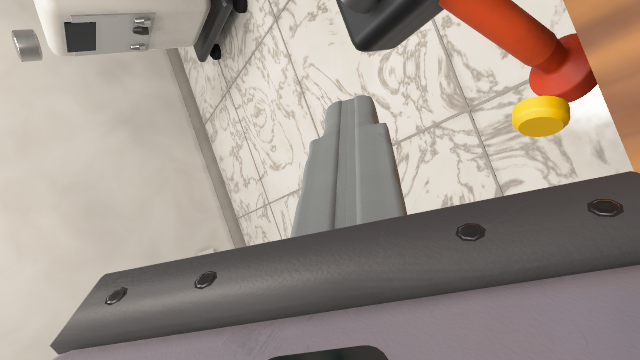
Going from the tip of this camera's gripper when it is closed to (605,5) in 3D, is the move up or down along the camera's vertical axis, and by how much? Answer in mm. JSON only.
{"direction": "up", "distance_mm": 76}

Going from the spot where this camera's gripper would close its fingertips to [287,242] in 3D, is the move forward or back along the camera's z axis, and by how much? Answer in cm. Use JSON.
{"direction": "back", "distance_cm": 10.4}

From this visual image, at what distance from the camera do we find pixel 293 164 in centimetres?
213.7

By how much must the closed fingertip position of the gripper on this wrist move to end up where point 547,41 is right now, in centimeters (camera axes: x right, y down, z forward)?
(14.8, -7.3, 9.9)

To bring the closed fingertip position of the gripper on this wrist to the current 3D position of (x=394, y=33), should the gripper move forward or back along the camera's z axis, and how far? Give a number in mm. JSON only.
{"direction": "forward", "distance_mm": 105}

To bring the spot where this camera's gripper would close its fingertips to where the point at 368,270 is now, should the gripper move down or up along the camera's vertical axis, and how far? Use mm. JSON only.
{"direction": "down", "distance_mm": 42}

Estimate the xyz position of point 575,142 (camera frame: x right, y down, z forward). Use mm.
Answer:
(631, -93, 962)

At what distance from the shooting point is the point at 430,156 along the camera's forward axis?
1.34 m

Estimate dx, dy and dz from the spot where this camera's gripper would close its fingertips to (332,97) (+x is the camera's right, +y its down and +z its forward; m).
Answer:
(0.038, -0.333, 1.518)

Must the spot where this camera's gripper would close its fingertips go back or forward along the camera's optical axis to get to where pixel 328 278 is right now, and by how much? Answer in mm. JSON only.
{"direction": "back", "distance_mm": 116}

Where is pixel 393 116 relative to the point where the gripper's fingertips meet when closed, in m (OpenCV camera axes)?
(0.254, -0.207, 1.253)

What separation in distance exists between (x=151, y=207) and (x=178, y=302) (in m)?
3.01

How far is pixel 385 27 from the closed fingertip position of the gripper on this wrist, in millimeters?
129

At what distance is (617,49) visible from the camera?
0.757 feet

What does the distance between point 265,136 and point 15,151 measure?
64.90 inches

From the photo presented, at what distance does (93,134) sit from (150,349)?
313.6 centimetres

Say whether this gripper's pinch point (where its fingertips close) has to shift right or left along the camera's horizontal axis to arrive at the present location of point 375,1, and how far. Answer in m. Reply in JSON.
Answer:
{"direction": "right", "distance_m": 0.022}

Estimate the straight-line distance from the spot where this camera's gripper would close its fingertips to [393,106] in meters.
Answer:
1.29

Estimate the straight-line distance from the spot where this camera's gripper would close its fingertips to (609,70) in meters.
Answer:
0.17

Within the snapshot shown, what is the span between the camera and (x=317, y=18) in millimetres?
1642
